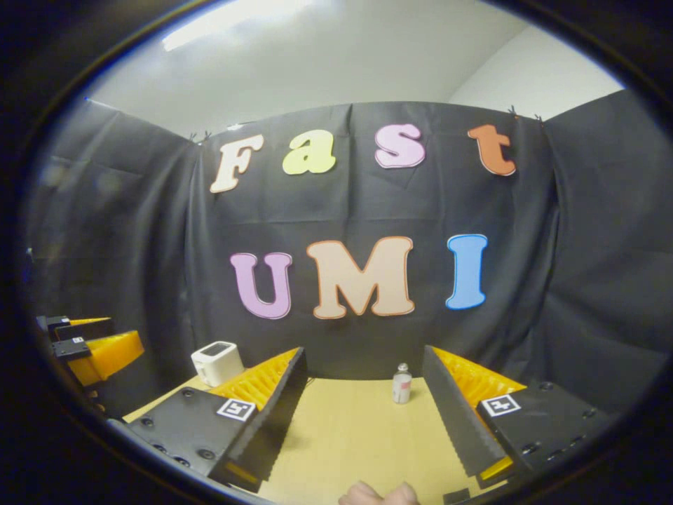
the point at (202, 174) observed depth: 96.7 centimeters
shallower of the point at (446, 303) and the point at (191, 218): The point at (446, 303)
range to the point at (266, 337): 83.5 centimeters
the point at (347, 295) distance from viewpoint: 76.6 centimeters
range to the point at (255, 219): 86.0 centimeters
